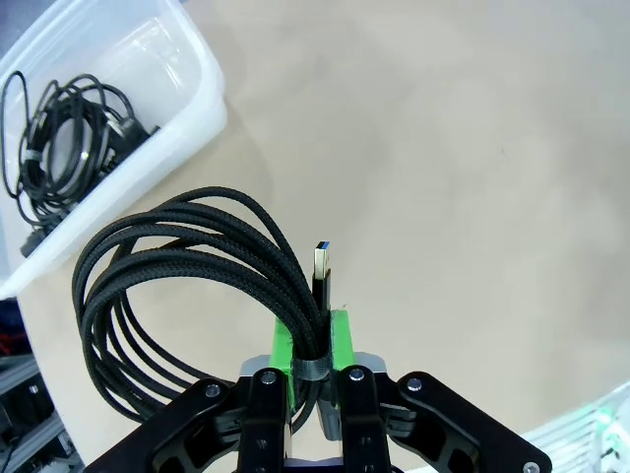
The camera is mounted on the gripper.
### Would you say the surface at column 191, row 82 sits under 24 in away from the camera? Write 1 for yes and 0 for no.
1

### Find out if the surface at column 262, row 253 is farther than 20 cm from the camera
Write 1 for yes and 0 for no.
0

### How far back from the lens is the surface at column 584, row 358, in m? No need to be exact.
0.35

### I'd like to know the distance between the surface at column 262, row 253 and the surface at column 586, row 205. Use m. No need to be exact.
0.40

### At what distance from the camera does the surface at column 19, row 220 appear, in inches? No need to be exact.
14

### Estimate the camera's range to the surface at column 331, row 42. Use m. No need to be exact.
0.33

